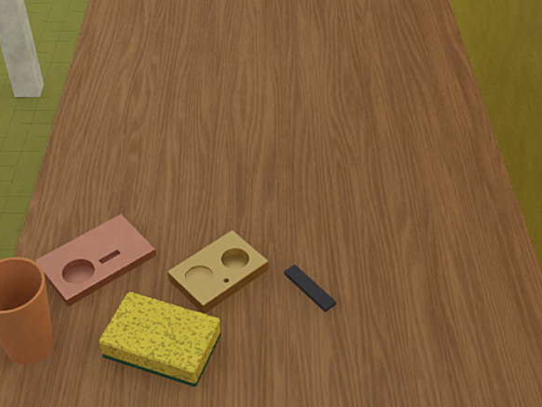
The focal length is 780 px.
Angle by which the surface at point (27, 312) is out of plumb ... 5 degrees
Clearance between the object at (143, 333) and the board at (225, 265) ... 1.8 cm
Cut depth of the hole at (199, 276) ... 0.4 cm
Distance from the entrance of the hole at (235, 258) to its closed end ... 1.4 cm
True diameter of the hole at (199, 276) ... 3.4 cm
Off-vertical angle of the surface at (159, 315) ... 90 degrees
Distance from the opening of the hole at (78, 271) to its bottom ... 1.2 cm
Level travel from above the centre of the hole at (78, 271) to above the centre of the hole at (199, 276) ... 14.7 cm
